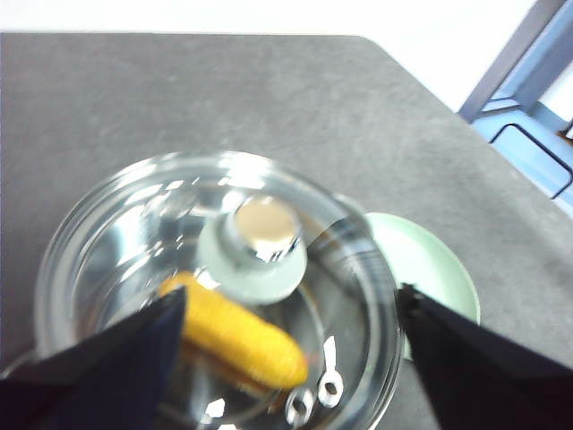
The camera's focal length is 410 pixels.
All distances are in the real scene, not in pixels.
Pixel (395, 301) and pixel (15, 18) sit about 63.8 cm from each other.
From the lens, pixel (366, 372) is about 27.1 cm away.
The distance between the lens and pixel (235, 335) is 24.5 cm.
Pixel (223, 79) lies at roughly 69.5 cm from the camera.
Along the camera's viewing axis, pixel (295, 75) is 79.0 cm out.
Between pixel (395, 301) and pixel (100, 167), the one lying at greater depth is pixel (100, 167).
Along the camera's viewing axis, pixel (15, 18) is 57.0 cm out.
The direct distance between pixel (295, 75) and pixel (100, 167) works out to 44.1 cm.
